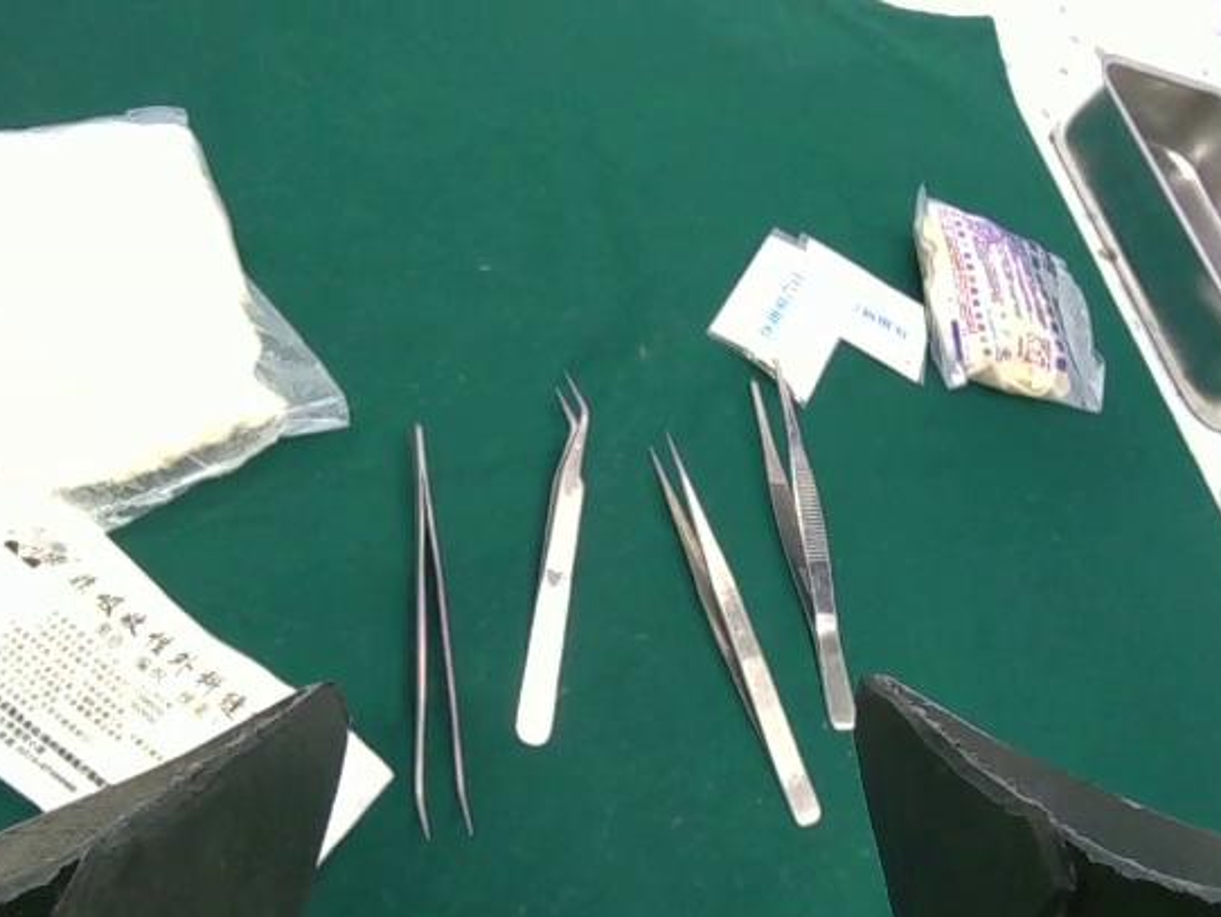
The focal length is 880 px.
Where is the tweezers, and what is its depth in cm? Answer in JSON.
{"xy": [733, 629], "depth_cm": 28.5}
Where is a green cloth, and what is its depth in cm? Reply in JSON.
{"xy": [492, 201], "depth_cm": 32.2}
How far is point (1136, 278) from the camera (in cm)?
48.1
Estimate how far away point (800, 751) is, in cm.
28.1
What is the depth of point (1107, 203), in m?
0.496
